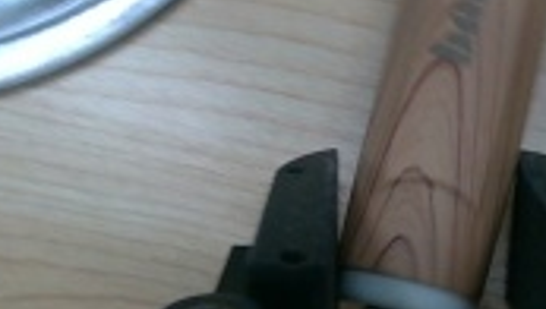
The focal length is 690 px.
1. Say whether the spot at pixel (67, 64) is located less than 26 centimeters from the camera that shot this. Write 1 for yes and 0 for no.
1
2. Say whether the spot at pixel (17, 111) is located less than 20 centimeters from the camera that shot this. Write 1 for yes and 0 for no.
1
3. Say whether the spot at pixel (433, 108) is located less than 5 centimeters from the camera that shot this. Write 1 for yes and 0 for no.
0
